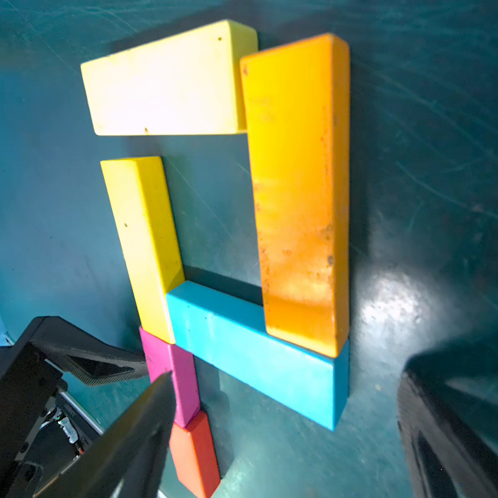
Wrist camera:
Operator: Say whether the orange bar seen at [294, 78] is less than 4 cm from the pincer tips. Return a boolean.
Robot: False
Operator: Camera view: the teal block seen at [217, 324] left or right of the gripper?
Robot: left
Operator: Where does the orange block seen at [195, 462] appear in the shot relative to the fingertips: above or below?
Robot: Below
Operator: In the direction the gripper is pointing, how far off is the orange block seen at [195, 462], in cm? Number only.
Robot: 3.7
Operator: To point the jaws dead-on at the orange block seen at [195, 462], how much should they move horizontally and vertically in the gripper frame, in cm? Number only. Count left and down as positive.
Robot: (+5.5, +11.1)
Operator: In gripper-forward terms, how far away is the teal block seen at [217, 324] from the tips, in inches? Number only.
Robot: 1.2
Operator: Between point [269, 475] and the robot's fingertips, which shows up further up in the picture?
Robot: The robot's fingertips
